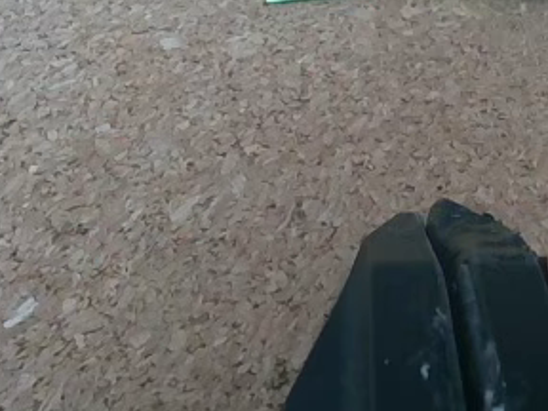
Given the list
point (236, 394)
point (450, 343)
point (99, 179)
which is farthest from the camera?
point (99, 179)

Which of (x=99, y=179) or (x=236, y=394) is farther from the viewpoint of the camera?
(x=99, y=179)

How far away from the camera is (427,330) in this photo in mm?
68

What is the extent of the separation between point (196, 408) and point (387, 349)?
1.36 inches

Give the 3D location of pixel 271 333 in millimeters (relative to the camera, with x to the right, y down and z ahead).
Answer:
(0, 16, 98)

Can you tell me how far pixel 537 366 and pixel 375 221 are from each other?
4.5cm

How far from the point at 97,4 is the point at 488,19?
0.07 m

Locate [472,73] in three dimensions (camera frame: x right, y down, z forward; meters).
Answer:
(0.034, -0.022, 0.123)

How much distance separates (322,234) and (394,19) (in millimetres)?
48

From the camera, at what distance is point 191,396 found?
0.09 m

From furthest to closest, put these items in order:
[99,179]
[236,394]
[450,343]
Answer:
[99,179], [236,394], [450,343]

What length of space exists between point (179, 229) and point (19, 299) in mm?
22

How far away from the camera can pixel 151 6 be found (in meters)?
0.14

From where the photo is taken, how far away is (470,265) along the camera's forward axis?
76 millimetres

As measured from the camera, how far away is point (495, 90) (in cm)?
12.1

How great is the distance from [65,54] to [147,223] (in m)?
0.04

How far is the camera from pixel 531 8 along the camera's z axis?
13.2 cm

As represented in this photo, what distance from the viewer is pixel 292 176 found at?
0.369 feet

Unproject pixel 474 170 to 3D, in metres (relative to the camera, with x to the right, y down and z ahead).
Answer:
(0.030, -0.005, 0.111)

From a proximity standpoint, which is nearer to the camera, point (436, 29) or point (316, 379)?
point (316, 379)

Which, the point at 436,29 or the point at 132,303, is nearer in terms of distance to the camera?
the point at 132,303

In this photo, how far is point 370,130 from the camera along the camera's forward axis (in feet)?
0.38

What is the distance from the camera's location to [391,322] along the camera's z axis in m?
0.07
